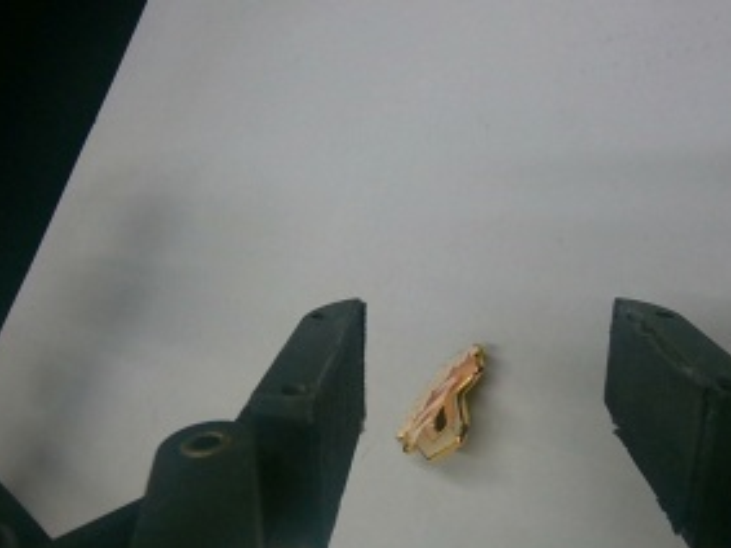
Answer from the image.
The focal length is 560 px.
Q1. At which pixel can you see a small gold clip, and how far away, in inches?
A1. (x=445, y=399), 6.3 inches

